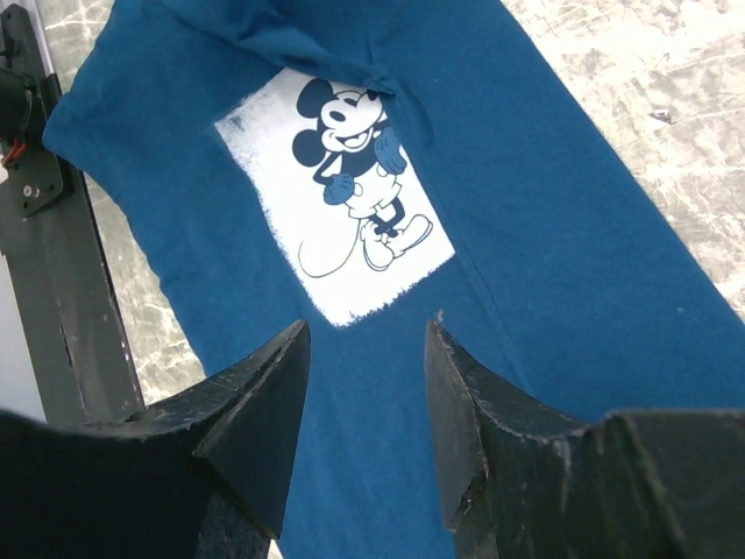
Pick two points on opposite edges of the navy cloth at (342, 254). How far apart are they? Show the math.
True size ≈ 30.9 cm
Opposite edges: (191, 342), (583, 114)
Size in pixels = √((583 - 191)² + (342 - 114)²) = 453 px
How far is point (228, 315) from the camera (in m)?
0.342
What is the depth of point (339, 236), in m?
0.310
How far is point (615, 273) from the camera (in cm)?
24.4
